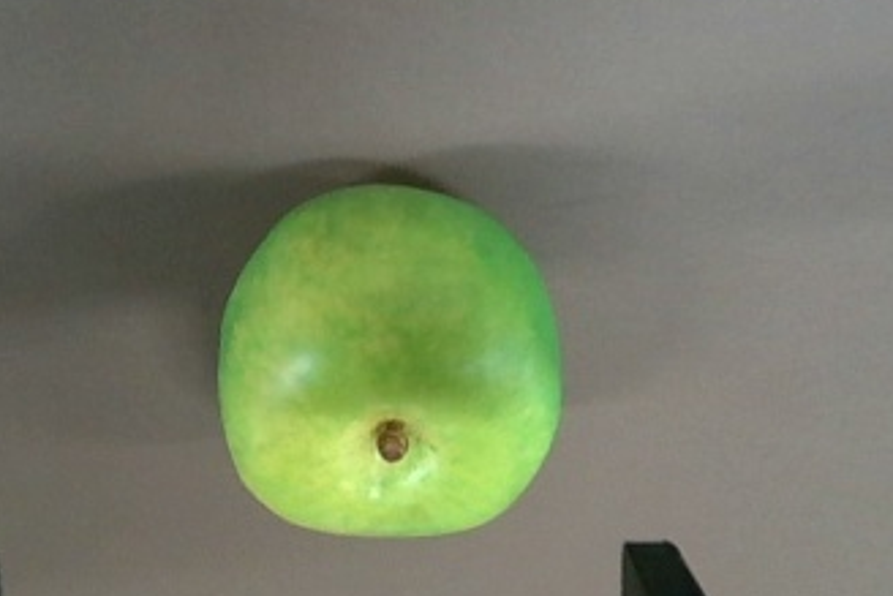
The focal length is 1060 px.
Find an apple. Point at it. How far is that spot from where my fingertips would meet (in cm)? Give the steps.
Where the fingertips would meet: at (312, 564), depth ≈ 16.4 cm
Apple: at (390, 360), depth ≈ 21.7 cm
Ahead = object depth - fingertip depth = 21.7 - 16.4 = 5.3 cm
Right of the fingertips ≈ 1.3 cm
Down from the fingertips ≈ -2.3 cm
Distance = sqrt(ahead^2 + right^2 + down^2) = sqrt(5.3^2 + 1.3^2 + (-2.3)^2) = 5.9 cm
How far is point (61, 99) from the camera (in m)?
0.257
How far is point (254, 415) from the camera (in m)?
0.225
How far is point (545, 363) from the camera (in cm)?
23.2
